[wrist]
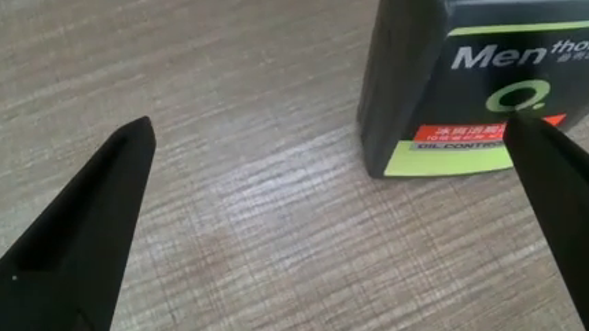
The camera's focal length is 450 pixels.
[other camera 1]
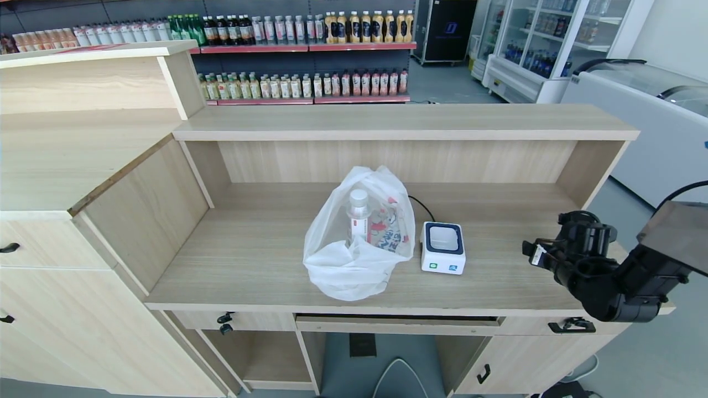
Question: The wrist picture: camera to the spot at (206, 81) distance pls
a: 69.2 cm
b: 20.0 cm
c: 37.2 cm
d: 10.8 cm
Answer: b: 20.0 cm

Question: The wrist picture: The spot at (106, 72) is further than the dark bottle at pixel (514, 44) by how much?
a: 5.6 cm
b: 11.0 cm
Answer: b: 11.0 cm

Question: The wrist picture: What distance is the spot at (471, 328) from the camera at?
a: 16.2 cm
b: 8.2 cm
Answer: a: 16.2 cm

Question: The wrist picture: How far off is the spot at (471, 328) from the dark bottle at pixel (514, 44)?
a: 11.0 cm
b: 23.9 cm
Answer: a: 11.0 cm

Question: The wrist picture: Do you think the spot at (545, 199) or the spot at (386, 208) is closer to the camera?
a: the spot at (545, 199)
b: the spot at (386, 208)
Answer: a: the spot at (545, 199)

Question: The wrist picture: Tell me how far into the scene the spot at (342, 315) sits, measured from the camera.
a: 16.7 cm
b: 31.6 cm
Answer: a: 16.7 cm

